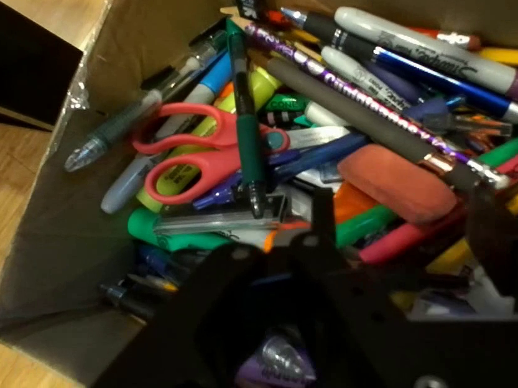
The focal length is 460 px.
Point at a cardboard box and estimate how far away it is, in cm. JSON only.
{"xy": [48, 233], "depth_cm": 20.7}
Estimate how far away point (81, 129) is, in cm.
20.2
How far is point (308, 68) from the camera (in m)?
0.225
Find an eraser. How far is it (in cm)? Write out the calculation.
Position in the image: (396, 182)
Opposite edges: (350, 154), (448, 215)
Apparent size = √((448 - 350)² + (215 - 154)²) = 115 px
Physical size ≈ 5.1 cm
Distance = focal length · physical size / apparent size = 460 · 5.1 / 115 = 20.4 cm
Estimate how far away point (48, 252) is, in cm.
20.9
